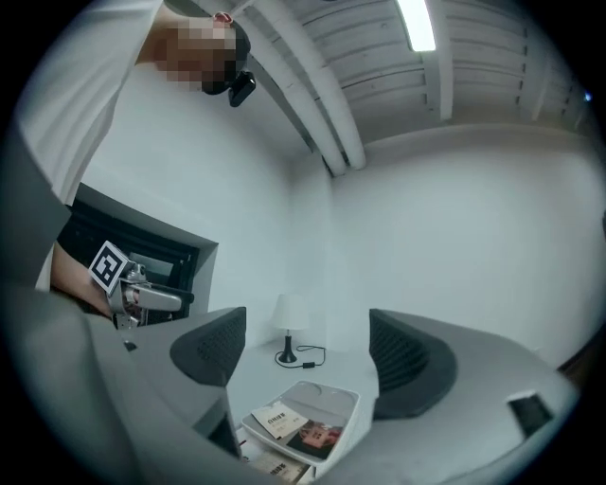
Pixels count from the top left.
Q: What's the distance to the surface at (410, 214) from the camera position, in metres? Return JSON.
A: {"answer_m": 0.993}
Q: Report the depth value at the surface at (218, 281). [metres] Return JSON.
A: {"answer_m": 0.671}
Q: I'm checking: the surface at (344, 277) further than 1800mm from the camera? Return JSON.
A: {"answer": false}
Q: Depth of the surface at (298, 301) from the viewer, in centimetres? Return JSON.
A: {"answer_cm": 70.9}
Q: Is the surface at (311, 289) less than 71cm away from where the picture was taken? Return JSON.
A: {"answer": false}
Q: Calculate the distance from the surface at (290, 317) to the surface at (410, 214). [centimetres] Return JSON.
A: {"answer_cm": 115.8}
